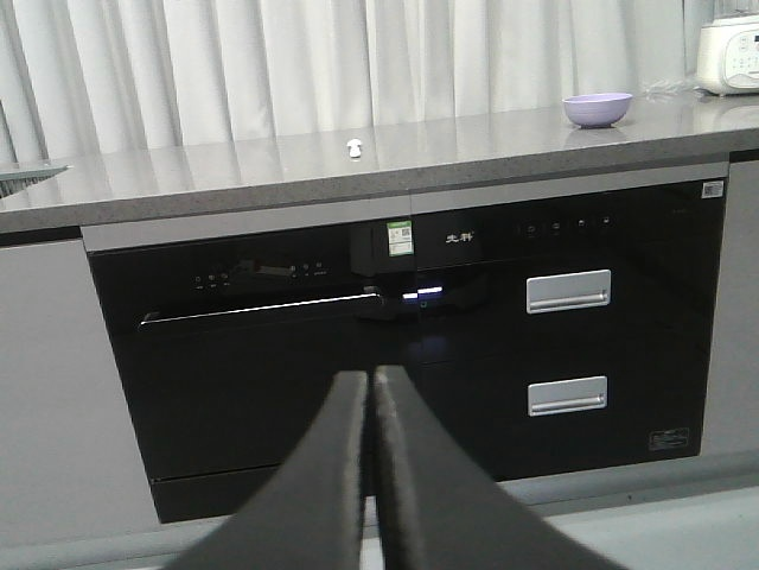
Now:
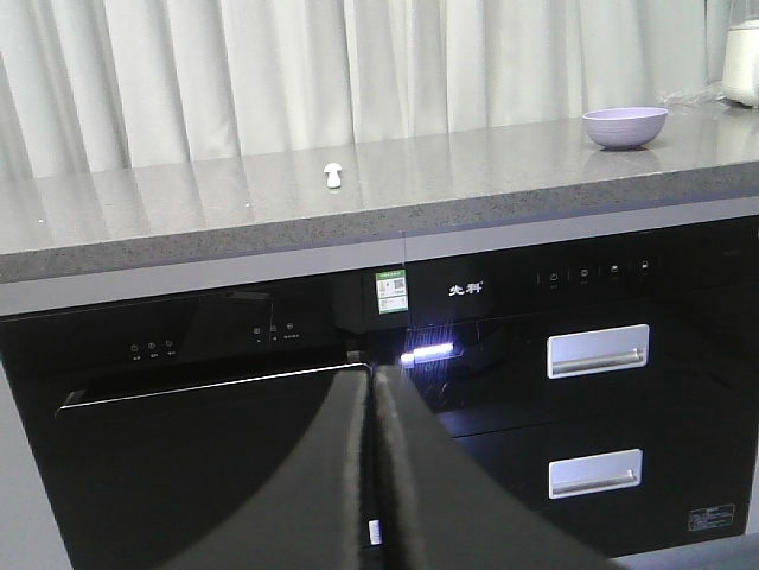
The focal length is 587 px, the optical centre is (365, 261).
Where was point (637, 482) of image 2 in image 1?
[603, 405]
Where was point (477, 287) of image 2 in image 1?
[469, 236]
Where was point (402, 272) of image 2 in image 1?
[409, 222]
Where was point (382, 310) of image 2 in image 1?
[392, 253]
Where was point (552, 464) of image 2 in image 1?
[530, 386]
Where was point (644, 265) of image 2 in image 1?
[605, 220]
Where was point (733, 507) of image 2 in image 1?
[688, 431]
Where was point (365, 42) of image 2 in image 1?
[384, 39]
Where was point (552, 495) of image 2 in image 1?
[531, 413]
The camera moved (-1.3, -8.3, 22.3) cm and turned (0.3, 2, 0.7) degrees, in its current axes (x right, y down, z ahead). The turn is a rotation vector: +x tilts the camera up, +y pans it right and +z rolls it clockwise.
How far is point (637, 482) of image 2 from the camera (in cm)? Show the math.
Match in image 1: (603, 405)
Lens distortion: small
Without the rotation = (603, 405) rotated by (-0.3, -2, -0.7) degrees = (581, 404)
Parallax in y = 404 - 482 = -78 px
Pixels from centre = 404 - 261 = 143 px
Depth = (focal length * move down - pixels from centre * move ahead) / parallax = (587 * (-8.3) - 143 * 22.3) / (-78) = (-4872.1 - 3188.9) / (-78) = -8061 / (-78) = 103.3 cm
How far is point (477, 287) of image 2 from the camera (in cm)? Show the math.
Match in image 1: (469, 236)
Lens distortion: small
Without the rotation = (469, 236) rotated by (-0.3, -2, -0.7) degrees = (448, 238)
Parallax in y = 238 - 287 = -49 px
Pixels from centre = 238 - 261 = -23 px
Depth = (focal length * move down - pixels from centre * move ahead) / parallax = (587 * (-8.3) - (-23) * 22.3) / (-49) = (-4872.1 - (-512.9)) / (-49) = -4359.2 / (-49) = 89.0 cm
